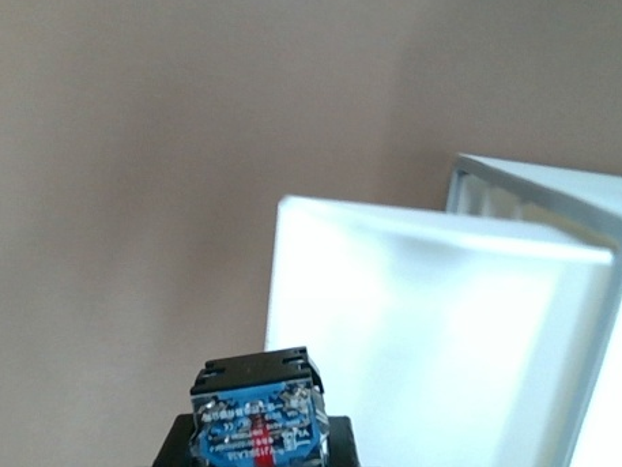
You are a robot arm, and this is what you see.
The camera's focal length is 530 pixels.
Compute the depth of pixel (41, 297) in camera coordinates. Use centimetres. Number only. 53.1
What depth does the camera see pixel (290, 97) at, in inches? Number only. 18.7
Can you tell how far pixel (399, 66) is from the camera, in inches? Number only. 18.4
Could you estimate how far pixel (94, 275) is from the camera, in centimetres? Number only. 52.3
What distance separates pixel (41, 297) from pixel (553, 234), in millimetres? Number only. 481
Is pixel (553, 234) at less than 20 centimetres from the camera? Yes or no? no
